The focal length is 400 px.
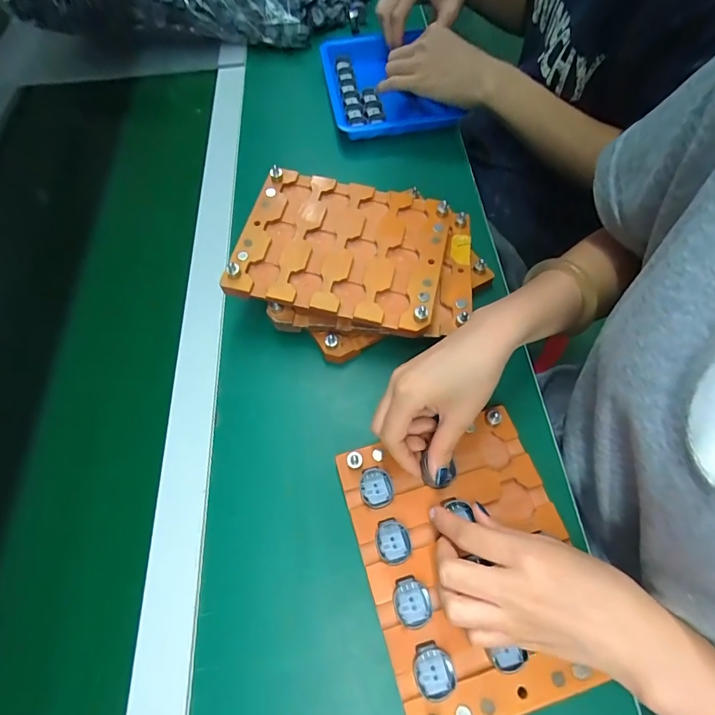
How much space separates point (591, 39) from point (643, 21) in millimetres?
48

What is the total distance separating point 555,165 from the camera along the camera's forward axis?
0.568 metres

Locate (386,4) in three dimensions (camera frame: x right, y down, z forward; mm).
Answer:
(38, -461, 529)

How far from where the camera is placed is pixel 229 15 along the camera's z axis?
0.586 metres

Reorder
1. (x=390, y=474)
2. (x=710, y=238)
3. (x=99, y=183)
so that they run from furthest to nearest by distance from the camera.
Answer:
(x=99, y=183), (x=390, y=474), (x=710, y=238)

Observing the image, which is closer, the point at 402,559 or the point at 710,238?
the point at 710,238

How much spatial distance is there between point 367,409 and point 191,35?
2.135 ft

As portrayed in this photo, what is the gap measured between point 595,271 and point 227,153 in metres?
0.771

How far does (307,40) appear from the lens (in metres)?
0.628

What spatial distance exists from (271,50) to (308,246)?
45.5 cm

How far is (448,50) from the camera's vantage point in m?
0.474

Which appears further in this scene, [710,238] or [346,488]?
[346,488]

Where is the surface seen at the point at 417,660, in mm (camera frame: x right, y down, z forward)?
(39, 196, 260)

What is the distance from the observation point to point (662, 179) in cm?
26.4

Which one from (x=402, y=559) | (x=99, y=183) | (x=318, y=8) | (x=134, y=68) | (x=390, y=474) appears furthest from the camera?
(x=99, y=183)

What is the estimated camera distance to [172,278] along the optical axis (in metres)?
1.163

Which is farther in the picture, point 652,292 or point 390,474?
point 390,474

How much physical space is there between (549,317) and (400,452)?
156 mm

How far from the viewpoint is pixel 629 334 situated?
0.762 feet

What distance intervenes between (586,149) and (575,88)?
96mm

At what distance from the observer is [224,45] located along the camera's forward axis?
0.616 m

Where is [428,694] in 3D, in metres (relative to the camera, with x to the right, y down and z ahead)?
(0.045, 0.211, 0.252)

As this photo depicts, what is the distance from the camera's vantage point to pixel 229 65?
628 millimetres
